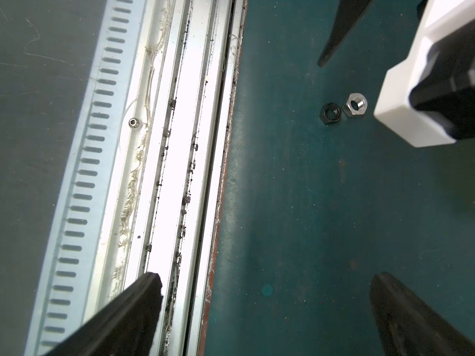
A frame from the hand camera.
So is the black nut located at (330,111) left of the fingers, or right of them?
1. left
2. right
2.
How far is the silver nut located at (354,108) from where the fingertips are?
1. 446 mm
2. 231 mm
2.
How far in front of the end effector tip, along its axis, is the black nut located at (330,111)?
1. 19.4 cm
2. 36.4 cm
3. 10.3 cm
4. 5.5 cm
1.
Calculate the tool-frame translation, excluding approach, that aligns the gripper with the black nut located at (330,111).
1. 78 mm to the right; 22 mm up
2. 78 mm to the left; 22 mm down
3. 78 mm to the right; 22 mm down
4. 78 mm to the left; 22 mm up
1.
